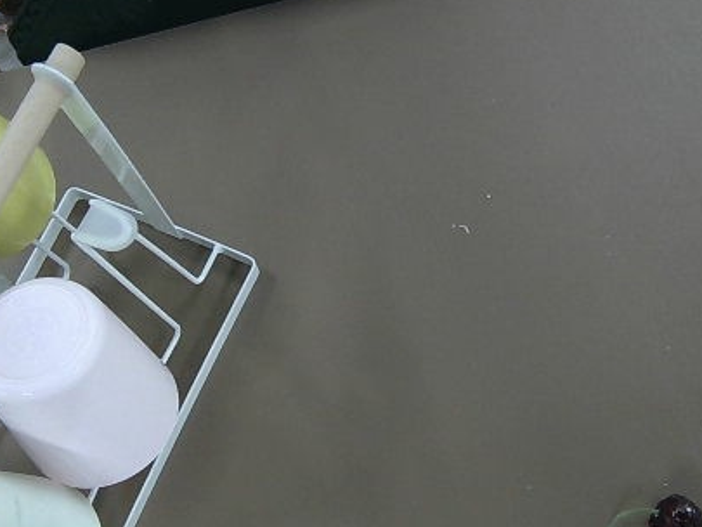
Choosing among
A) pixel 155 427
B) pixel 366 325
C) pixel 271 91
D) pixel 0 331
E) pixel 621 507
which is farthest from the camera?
pixel 271 91

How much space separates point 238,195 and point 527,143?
0.18 metres

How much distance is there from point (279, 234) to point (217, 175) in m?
0.06

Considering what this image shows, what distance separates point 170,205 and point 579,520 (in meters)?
0.31

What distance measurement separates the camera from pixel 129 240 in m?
0.33

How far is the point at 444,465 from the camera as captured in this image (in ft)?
1.45

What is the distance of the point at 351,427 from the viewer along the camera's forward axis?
1.487 ft

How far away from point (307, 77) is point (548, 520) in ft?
1.03

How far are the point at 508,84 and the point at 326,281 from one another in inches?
6.91

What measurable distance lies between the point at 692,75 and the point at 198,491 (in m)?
0.40

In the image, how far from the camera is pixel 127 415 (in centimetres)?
34.0

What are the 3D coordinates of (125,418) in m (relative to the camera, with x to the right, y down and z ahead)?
(-0.096, 0.066, 0.339)

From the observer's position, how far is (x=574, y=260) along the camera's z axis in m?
0.48

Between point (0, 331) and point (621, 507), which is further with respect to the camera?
point (621, 507)

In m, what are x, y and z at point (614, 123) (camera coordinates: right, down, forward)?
(0.164, -0.087, 0.514)

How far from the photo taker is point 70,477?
354 millimetres

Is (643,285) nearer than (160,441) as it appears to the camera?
No

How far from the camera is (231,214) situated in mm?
505

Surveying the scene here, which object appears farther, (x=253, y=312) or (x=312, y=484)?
(x=253, y=312)

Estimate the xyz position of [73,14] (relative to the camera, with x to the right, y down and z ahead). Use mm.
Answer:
(-178, -159, 529)

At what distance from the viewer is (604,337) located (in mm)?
465

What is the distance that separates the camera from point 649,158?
50.4 centimetres

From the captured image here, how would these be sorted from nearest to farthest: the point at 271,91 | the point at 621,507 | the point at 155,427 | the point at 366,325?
the point at 155,427 < the point at 621,507 < the point at 366,325 < the point at 271,91
